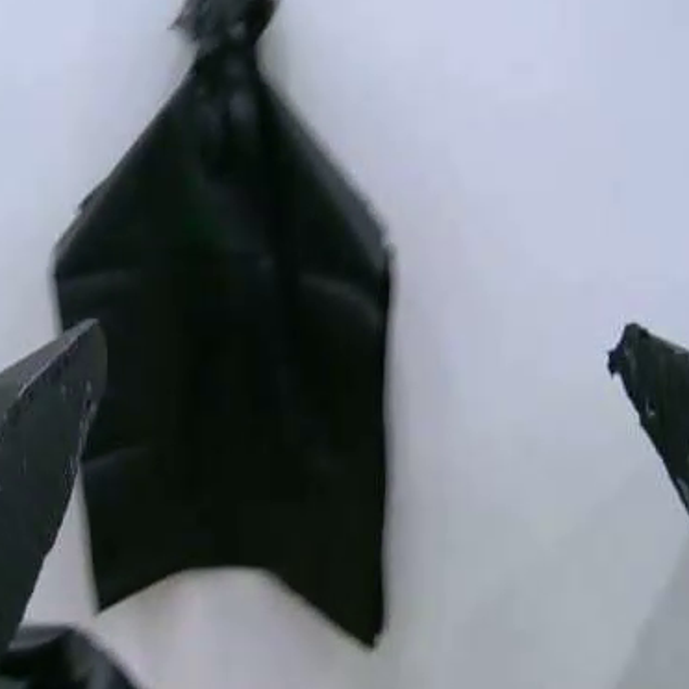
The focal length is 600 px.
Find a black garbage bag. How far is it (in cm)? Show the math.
Position in the image: (228, 260)
Opposite edges: (56, 285), (389, 292)
Apparent size = √((389 − 56)² + (292 − 285)²) = 333 px
True size ≈ 26.9 cm
Distance = focal length × true size / apparent size = 600 × 26.9 / 333 = 48.5 cm
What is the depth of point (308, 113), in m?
0.501
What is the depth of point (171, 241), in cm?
50.3
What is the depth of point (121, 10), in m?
0.502
